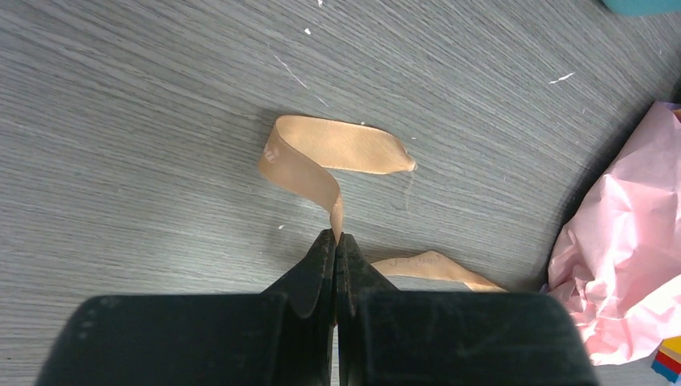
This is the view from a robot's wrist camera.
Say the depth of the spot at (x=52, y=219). Roughly 14.9 centimetres.
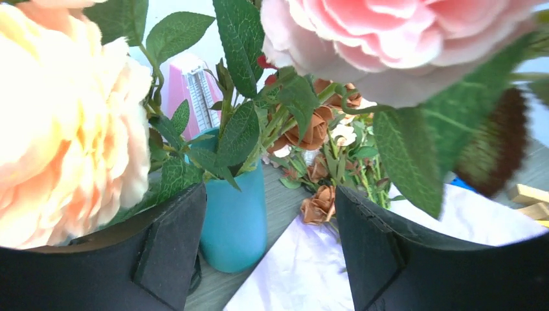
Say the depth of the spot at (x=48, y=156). Roughly 6.0 centimetres.
